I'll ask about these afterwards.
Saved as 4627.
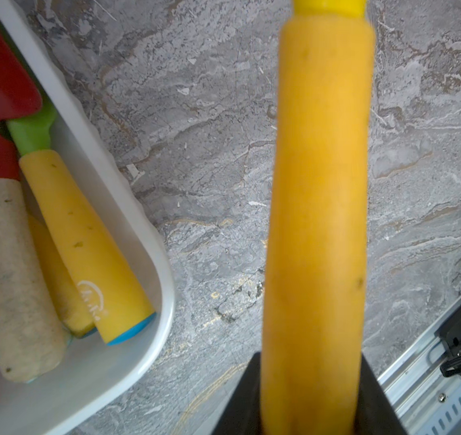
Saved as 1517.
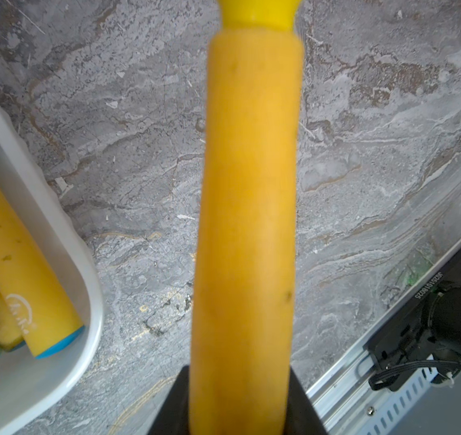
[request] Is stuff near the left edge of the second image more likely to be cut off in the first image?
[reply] no
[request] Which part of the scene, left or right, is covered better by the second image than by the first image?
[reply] right
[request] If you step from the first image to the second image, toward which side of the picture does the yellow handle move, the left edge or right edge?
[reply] left edge
